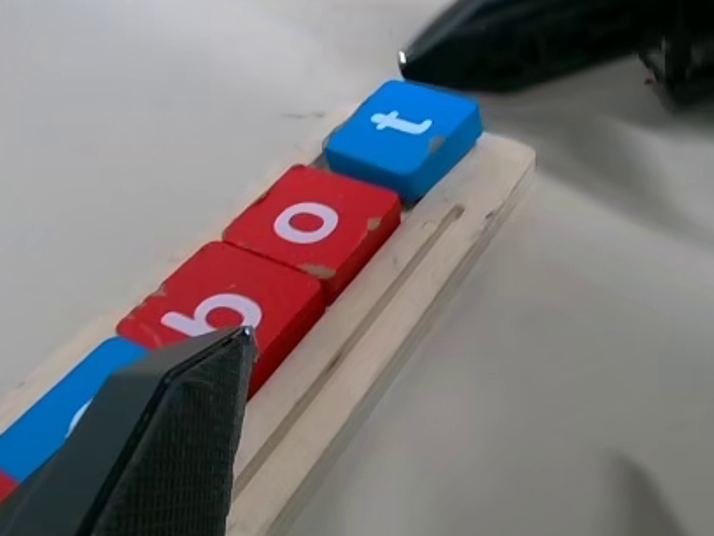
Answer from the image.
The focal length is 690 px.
- The wooden tray @ [419, 281] or pixel [422, 442], which one's closer? Answer in a sentence.
- Of pixel [422, 442] and the wooden tray @ [419, 281], the lower depth value goes to pixel [422, 442].
- Do you think pixel [634, 533] or pixel [336, 319] is closer to the camera? Answer in a sentence.
- Of pixel [336, 319] and pixel [634, 533], the one nearer the lens is pixel [634, 533].
- How far apart, point to point, are pixel [370, 361] and the wooden tray @ [419, 281]? Answer in a sentence.
- The vector from pixel [370, 361] to the wooden tray @ [419, 281] has a length of 2 cm.
- What's the range from the camera to pixel [405, 135]? Answer in a sentence.
- Looking through the camera, pixel [405, 135] is about 17 cm away.
